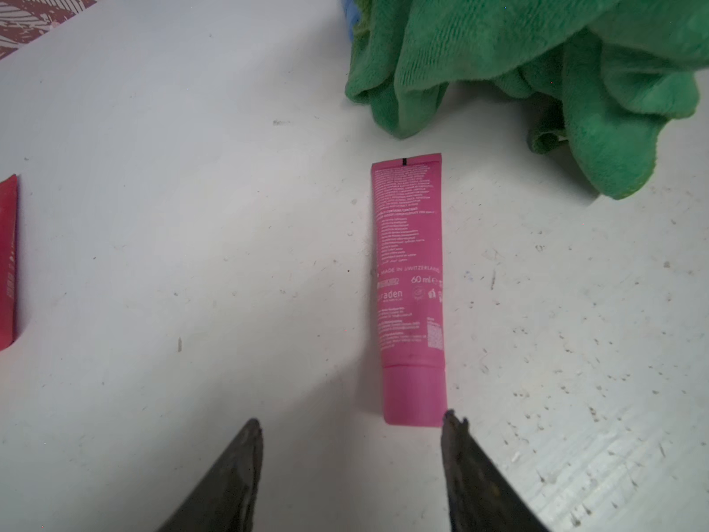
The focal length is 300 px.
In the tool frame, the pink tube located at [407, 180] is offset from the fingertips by 37 mm right, 46 mm up and 126 mm forward.
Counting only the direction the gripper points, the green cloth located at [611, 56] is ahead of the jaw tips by 78 mm.
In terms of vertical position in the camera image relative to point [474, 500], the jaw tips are further up.
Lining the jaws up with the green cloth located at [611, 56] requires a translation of 105 mm right and 103 mm up.
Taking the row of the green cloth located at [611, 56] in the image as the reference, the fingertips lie below it.
